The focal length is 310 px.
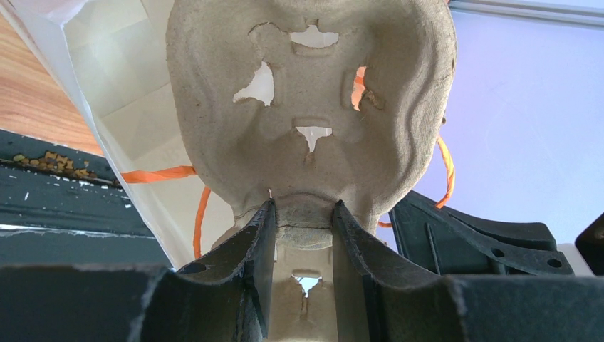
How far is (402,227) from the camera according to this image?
22.0 centimetres

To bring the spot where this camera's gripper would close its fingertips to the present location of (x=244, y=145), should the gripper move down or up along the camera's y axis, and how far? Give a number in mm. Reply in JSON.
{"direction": "up", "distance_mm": 30}

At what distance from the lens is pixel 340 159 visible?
14.2 centimetres

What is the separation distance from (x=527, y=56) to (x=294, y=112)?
843 millimetres

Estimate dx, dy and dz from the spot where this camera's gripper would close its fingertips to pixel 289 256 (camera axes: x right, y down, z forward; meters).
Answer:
(-0.008, 0.025, 0.007)

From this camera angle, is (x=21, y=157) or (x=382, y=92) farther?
(x=21, y=157)

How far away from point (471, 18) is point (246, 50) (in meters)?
0.92

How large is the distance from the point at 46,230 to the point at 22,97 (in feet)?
0.50

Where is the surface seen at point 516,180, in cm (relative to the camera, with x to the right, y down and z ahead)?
(47.0, 1.5, 68.6)

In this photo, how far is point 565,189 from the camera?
64.0cm

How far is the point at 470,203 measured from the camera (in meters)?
0.72

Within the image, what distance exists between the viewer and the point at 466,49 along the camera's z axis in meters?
0.81

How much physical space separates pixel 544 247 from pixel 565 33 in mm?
763

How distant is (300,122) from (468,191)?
27.84 inches

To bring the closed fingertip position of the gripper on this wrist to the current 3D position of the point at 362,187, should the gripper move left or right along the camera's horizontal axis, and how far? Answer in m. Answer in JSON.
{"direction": "right", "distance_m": 0.026}

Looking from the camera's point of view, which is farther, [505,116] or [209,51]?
[505,116]

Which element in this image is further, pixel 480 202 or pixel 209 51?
pixel 480 202

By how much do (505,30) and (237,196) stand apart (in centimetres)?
91.0

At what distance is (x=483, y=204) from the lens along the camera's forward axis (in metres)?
0.71

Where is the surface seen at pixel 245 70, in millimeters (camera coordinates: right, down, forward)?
(-25, -41, 123)

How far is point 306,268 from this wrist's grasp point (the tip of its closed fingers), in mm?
33

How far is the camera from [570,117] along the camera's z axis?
0.67 meters

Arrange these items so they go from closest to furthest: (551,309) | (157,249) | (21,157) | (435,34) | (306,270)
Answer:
(551,309) → (435,34) → (306,270) → (21,157) → (157,249)

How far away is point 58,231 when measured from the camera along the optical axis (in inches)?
14.00

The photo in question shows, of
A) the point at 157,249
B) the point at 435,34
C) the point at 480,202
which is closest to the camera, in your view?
the point at 435,34

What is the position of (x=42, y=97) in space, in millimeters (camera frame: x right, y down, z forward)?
(-258, -74, 296)

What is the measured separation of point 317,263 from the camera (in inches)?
6.23
